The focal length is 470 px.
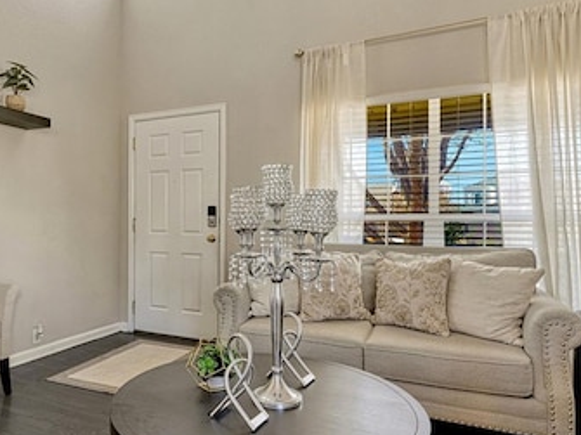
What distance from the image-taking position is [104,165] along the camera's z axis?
4.25 meters

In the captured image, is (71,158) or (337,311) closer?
(337,311)

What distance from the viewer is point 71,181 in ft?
12.7

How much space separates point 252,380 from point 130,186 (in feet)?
10.2

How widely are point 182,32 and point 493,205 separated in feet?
9.82

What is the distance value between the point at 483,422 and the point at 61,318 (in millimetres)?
3106

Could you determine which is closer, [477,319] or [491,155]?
[477,319]

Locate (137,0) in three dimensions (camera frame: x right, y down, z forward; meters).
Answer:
(-1.52, -2.14, 4.41)

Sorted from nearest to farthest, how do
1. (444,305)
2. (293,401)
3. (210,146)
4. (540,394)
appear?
(293,401)
(540,394)
(444,305)
(210,146)

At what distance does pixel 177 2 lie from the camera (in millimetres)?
4276

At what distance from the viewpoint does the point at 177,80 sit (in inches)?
168

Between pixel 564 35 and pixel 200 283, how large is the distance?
318 centimetres

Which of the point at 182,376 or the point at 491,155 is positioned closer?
the point at 182,376

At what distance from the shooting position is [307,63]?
3847mm

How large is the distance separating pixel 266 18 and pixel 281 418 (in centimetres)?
345

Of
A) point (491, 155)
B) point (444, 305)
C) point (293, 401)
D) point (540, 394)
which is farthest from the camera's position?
point (491, 155)

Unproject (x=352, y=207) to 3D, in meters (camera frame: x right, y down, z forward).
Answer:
(0.43, -0.08, 3.67)

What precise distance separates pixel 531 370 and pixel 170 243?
295 cm

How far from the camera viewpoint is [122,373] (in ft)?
10.5

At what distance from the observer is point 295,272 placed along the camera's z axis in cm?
160

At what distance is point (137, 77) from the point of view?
14.4 feet

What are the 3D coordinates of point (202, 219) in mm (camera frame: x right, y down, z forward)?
(-828, 14, 4166)

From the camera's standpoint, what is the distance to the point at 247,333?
277 cm
